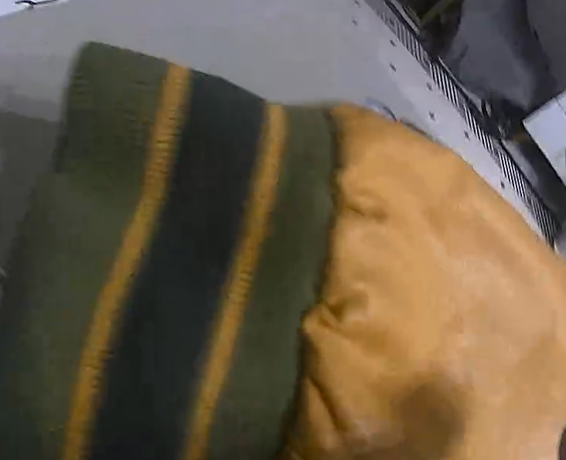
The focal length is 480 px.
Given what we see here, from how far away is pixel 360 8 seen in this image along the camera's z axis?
1459 millimetres

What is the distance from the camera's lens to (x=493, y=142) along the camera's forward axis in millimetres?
1471

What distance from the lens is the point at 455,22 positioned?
1.51m

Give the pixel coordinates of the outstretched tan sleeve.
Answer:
[443,384]

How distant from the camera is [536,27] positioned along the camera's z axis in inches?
59.37

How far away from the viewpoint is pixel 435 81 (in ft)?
4.83

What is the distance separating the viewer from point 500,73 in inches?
58.10

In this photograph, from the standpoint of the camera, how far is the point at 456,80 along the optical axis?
5.088ft

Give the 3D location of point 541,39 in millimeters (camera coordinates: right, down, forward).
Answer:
(921, -751, 1505)

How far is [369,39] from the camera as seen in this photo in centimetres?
137.5
